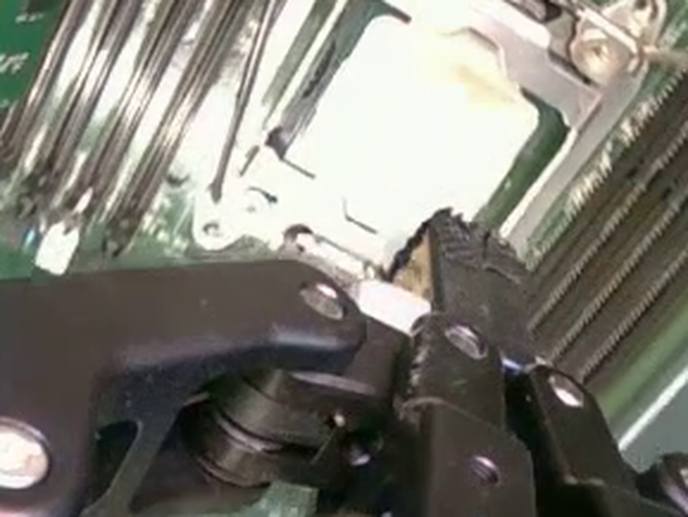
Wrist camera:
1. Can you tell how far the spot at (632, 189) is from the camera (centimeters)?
Maybe 22.0 cm.
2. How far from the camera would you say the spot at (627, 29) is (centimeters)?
Close to 20.3 cm.
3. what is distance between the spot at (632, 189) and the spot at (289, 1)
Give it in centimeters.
Around 8.9 cm, point to point.
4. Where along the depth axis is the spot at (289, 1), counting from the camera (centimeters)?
Its depth is about 20.4 cm.
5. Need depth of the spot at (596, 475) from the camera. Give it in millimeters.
I'd say 106 mm.
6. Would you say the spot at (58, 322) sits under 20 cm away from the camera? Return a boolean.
true
